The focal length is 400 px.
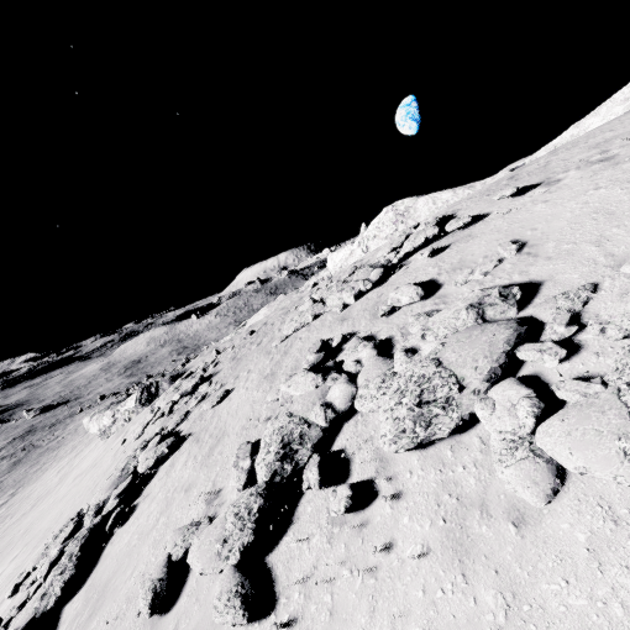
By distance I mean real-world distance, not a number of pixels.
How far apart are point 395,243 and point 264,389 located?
818cm

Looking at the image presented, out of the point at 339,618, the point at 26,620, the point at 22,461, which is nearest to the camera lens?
the point at 339,618

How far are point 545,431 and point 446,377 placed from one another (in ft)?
5.46

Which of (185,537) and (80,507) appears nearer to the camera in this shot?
(185,537)

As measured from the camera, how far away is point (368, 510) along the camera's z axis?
6.31 metres

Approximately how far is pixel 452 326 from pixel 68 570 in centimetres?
1147

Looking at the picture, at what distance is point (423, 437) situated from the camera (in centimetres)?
628

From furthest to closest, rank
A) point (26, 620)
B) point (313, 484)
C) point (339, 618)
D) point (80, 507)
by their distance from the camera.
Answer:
1. point (80, 507)
2. point (26, 620)
3. point (313, 484)
4. point (339, 618)

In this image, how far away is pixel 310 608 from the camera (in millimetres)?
5739

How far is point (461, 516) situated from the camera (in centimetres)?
531

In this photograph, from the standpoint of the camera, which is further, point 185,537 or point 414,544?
point 185,537

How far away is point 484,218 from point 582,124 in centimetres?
836

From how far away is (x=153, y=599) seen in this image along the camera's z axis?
7373 mm

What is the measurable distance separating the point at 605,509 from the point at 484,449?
4.94 feet

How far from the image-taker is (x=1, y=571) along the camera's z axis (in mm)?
17936

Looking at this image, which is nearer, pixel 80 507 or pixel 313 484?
pixel 313 484

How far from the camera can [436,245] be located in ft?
43.5

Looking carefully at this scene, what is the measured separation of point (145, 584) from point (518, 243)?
10.5 meters

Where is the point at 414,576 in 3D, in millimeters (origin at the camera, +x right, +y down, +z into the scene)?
(1198, 3203, 5128)

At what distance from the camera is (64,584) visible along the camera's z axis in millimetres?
9954

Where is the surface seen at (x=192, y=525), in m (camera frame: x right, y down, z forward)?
(-2.63, 4.44, 8.43)

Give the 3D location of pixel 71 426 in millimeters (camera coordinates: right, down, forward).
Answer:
(-38241, 17429, 60198)

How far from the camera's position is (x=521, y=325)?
22.2ft
